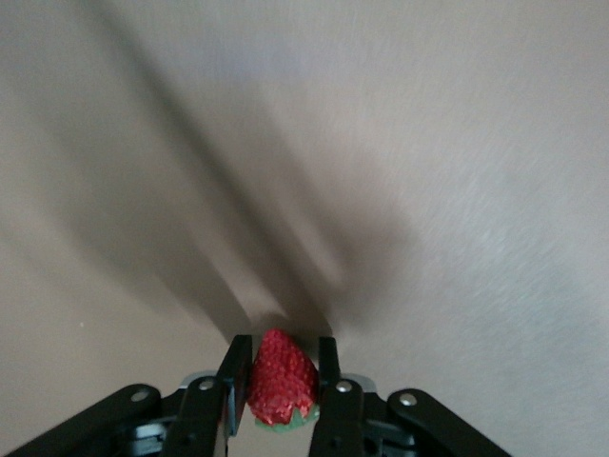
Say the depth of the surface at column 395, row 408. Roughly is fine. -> About 11 centimetres
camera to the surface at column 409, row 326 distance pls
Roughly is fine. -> About 15 centimetres
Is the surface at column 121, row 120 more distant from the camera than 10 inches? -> No
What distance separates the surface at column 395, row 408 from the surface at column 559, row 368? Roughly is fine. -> About 9 centimetres
